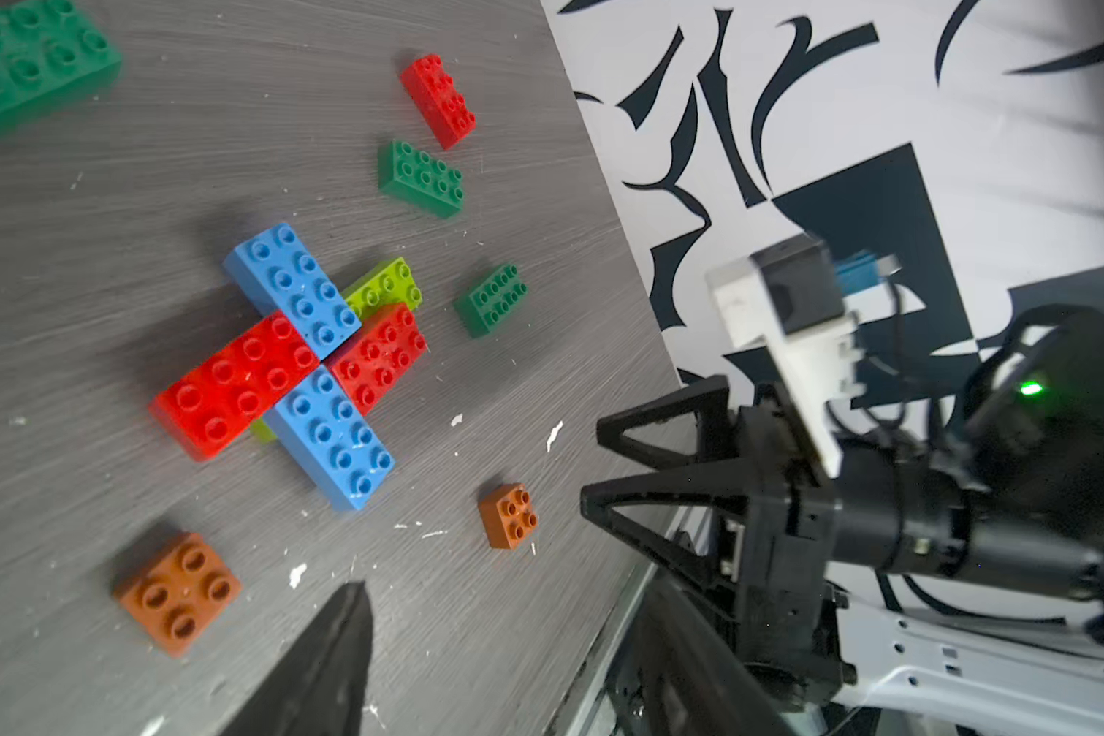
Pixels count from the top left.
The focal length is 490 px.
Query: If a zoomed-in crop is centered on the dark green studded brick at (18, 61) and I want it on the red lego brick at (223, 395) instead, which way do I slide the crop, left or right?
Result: right
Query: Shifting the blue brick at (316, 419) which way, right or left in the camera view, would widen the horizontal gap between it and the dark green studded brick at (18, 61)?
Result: right
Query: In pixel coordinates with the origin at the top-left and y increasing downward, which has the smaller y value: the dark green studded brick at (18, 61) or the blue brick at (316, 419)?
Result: the dark green studded brick
